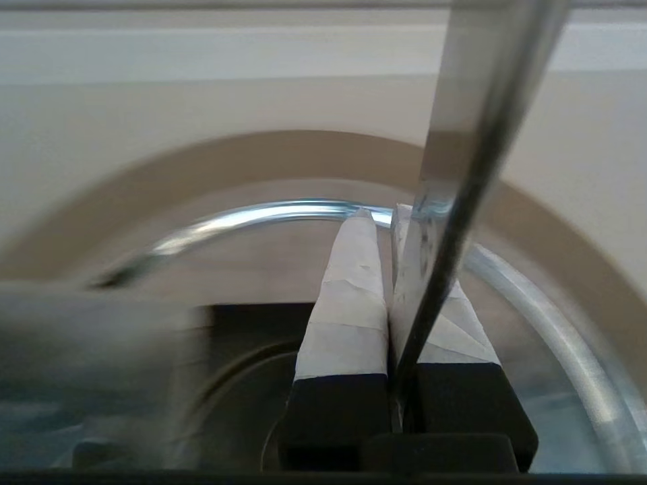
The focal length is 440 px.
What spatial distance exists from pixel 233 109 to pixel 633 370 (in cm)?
22.2

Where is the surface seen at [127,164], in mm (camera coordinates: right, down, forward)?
(-94, -37, 214)

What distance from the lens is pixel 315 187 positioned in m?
0.21

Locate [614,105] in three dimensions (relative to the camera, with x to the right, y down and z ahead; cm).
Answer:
(16.1, -7.6, 23.4)

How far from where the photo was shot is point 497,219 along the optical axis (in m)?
0.20

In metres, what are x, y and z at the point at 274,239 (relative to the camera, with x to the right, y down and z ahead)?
(-0.022, -0.001, 0.203)

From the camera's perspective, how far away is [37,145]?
21.8 cm

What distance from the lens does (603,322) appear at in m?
0.18

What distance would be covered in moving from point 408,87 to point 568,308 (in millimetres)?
139

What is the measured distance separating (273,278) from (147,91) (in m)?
0.12

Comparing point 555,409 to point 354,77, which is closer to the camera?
point 555,409

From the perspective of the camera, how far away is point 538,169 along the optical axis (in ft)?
0.71

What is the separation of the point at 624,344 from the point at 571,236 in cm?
5.3

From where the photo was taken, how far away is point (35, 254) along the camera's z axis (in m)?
0.19

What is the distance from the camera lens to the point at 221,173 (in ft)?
0.70

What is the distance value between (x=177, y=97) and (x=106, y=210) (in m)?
0.07

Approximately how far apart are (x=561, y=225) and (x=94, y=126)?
0.772ft

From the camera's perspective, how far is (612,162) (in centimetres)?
22.0

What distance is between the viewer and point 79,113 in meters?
0.23
